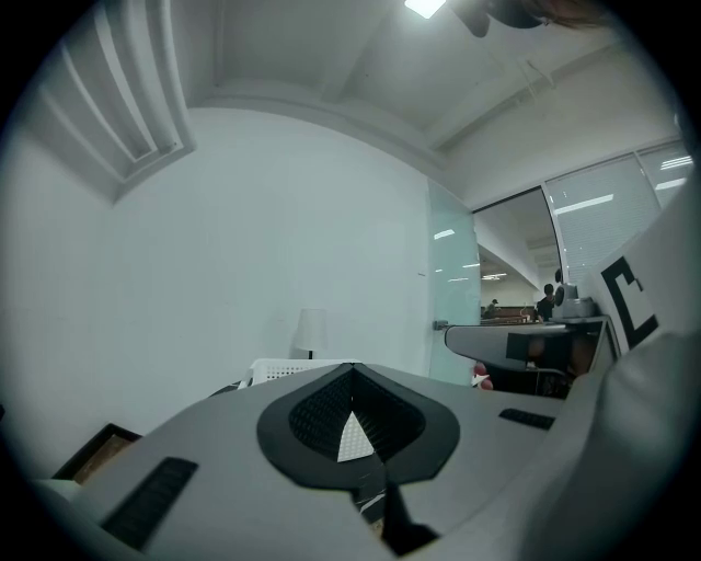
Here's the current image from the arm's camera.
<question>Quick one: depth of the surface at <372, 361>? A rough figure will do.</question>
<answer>104 cm</answer>
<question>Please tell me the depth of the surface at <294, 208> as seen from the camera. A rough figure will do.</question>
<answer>94 cm</answer>
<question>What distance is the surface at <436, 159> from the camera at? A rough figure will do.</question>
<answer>190 cm</answer>
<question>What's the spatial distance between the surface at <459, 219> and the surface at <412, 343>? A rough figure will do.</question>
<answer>137 cm</answer>
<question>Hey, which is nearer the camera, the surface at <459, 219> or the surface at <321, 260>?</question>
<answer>The surface at <321, 260></answer>
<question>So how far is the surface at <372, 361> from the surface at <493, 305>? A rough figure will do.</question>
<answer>162 cm</answer>
